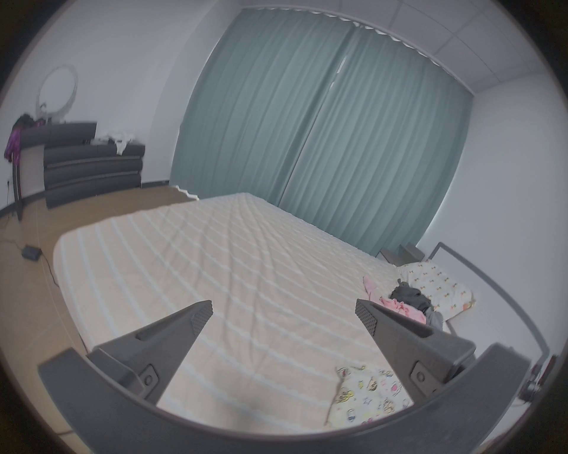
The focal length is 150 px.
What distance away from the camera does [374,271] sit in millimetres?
1008

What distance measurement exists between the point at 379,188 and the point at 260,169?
49.36 inches

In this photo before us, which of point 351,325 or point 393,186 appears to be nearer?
point 351,325

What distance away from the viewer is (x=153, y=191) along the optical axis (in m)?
1.565

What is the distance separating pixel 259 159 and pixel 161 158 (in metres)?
1.364

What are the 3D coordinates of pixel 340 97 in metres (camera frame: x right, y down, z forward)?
(0.569, -1.300, 1.183)

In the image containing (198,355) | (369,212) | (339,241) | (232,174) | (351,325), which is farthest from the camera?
(232,174)

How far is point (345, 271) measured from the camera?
2.828 feet

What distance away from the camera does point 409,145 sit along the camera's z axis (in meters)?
1.177

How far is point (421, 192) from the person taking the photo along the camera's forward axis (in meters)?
1.307

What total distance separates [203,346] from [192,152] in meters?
2.090

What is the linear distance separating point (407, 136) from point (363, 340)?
1.807 meters

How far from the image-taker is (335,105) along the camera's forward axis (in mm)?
1221

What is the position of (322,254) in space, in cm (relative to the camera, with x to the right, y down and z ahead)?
(24.6, 17.1, 95.8)

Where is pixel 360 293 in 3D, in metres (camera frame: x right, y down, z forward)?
(0.396, 0.343, 0.705)

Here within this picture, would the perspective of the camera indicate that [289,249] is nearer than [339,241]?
Yes

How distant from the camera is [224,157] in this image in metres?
1.606

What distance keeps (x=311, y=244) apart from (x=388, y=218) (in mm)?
1056

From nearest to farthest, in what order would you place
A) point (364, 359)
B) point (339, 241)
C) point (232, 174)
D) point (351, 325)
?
1. point (364, 359)
2. point (351, 325)
3. point (339, 241)
4. point (232, 174)

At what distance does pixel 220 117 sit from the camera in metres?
1.460

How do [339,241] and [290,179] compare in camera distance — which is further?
[290,179]

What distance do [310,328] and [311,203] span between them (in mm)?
1304

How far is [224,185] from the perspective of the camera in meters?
1.711
